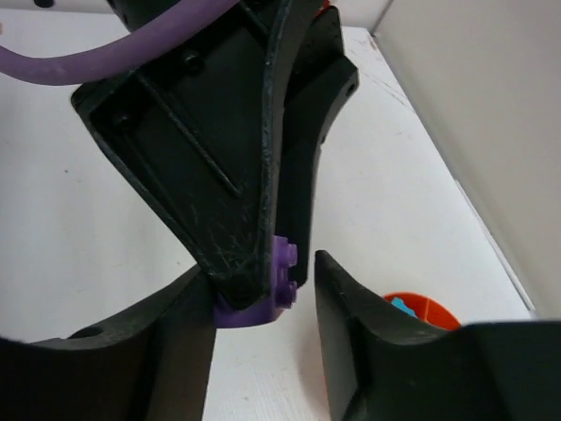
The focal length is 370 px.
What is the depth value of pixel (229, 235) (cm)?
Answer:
I'd say 11.5 centimetres.
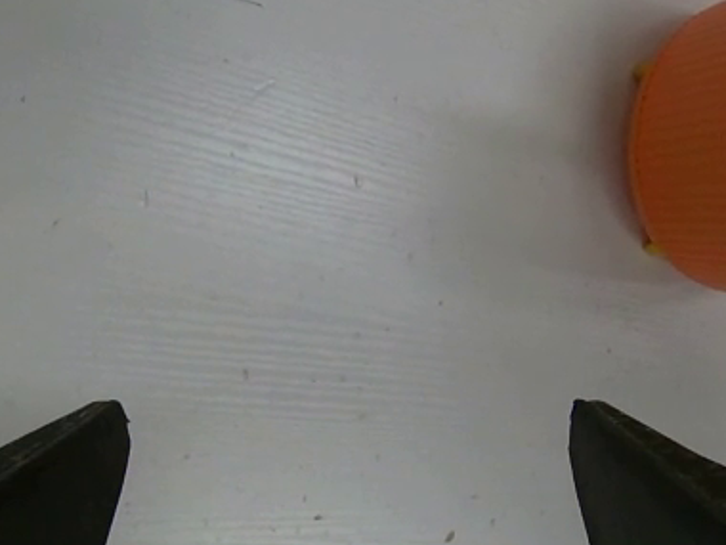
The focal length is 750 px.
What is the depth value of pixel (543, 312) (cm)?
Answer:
I'd say 36.6 centimetres.
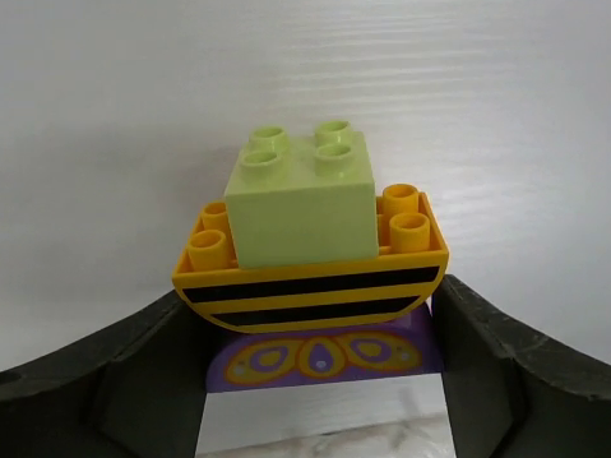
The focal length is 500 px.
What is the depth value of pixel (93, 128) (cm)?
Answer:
I'd say 15.8 centimetres.
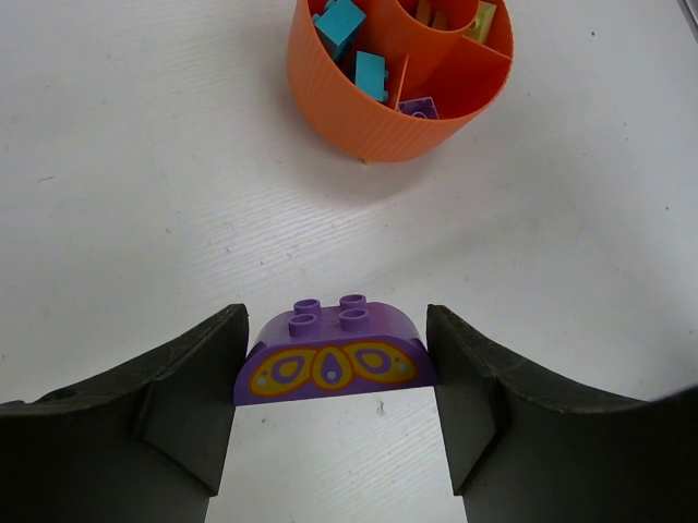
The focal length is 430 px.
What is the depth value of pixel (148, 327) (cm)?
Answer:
I'd say 28.2 centimetres.
